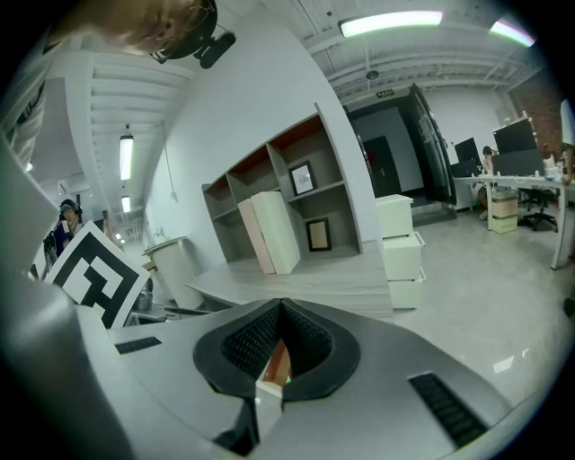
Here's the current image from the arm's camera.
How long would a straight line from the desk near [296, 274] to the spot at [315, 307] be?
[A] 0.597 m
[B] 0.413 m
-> B
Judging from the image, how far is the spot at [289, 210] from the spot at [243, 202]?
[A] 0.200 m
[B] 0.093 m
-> A
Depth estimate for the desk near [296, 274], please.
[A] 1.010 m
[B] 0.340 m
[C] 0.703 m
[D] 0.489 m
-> D
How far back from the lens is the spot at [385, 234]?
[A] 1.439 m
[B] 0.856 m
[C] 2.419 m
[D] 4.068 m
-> B
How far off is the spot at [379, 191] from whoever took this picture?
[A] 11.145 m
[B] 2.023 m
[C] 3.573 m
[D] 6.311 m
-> C
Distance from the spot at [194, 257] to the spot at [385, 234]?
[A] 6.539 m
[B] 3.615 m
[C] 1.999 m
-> C
